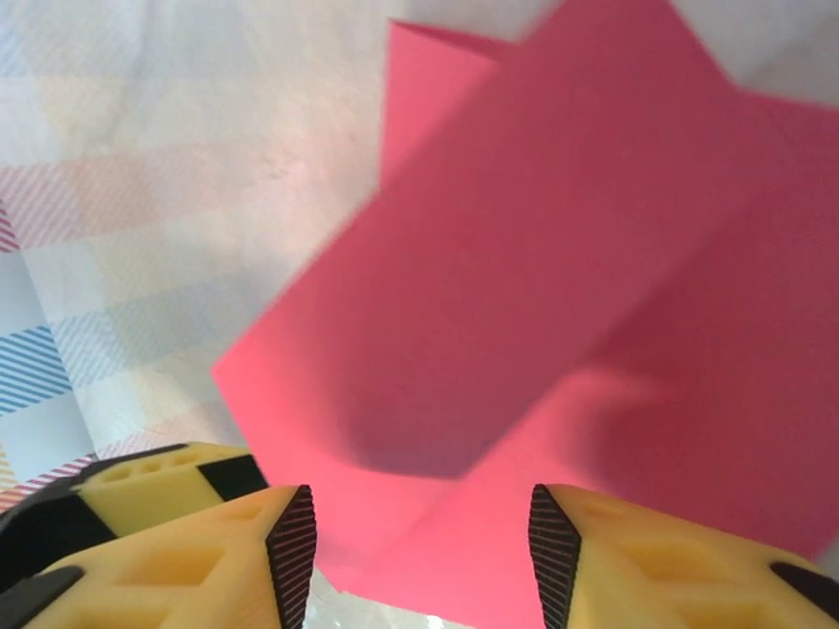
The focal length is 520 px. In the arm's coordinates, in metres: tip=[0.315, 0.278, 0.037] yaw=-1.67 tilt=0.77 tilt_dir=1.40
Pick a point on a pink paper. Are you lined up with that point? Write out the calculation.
Pink paper: at (560, 197)
Spot straight below the gripper: (508, 443)
Offset right in the picture: about 0.007 m
Offset up in the picture: about 0.053 m
Picture right, in the arm's axes = (cos(yaw), sin(yaw)) = (cos(-1.67), sin(-1.67)) = (-0.099, -0.995)
Picture up, in the arm's axes = (-sin(yaw), cos(yaw)) = (0.995, -0.099)
Move = offset right * picture right + offset up * picture up = 0.007 * (-0.099, -0.995) + 0.053 * (0.995, -0.099) = (0.052, -0.012) m
Target = tip + move = (0.315, 0.278) + (0.052, -0.012) = (0.367, 0.266) m
Length of the move = sqrt(0.052^2 + (-0.012)^2) = 0.053 m
Lined up (within 0.02 m)? 0.053 >= 0.02, so no
